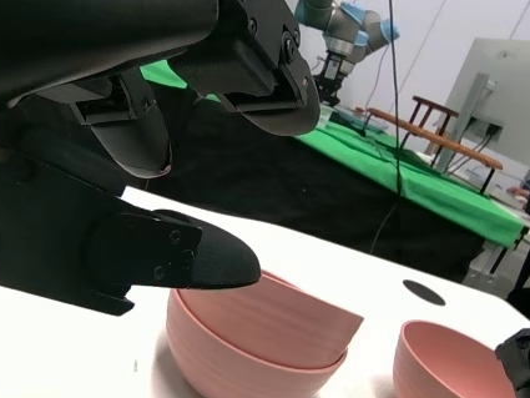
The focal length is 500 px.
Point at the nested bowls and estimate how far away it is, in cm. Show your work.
Position in the image: (258, 347)
Endpoints: (167, 303), (327, 379)
Span in pixels = √((327 - 167)² + (379 - 303)²) = 177 px
Real span ≈ 9.9 cm
Depth = focal length × real span / span in pixels = 500 × 9.9 / 177 = 28.0 cm
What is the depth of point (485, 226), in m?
1.073
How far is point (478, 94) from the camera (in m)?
1.616
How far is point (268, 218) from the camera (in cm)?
98.8
